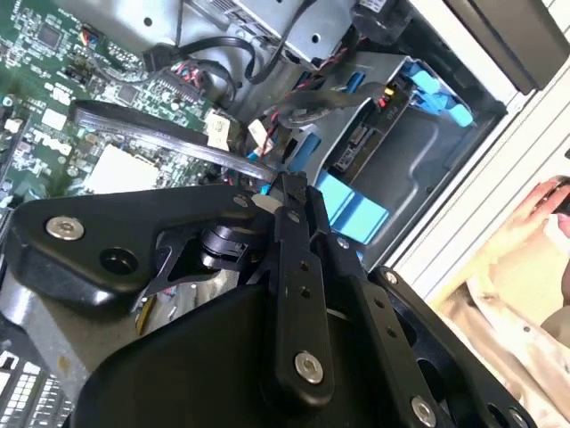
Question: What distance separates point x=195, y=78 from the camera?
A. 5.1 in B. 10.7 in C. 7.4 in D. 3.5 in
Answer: B

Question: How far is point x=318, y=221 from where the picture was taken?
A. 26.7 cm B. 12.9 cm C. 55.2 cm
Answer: B

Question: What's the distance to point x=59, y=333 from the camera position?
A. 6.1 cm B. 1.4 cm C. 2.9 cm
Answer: A

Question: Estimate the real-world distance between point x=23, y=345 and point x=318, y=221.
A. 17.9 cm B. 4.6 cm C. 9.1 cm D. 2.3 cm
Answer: C

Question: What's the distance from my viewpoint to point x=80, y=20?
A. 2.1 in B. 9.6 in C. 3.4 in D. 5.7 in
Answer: B

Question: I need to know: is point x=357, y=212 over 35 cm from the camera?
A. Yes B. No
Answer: B

